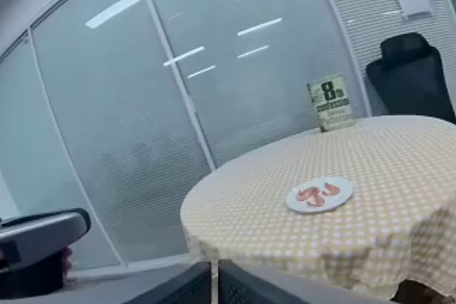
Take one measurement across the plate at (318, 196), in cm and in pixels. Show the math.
True size ≈ 14.9 cm
Edges: (285, 202), (352, 188)
Size in the image = √((352 − 285)² + (202 − 188)²) = 68 px
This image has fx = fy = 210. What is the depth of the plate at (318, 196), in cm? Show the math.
Depth = focal length × true size / size in the image = 210 × 14.9 / 68 = 46.0 cm
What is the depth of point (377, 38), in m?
1.05
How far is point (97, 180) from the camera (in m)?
1.53
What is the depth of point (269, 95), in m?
1.24
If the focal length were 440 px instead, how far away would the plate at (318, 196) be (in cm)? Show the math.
Depth = focal length × true size / size in the image = 440 × 14.9 / 68 = 96.4 cm
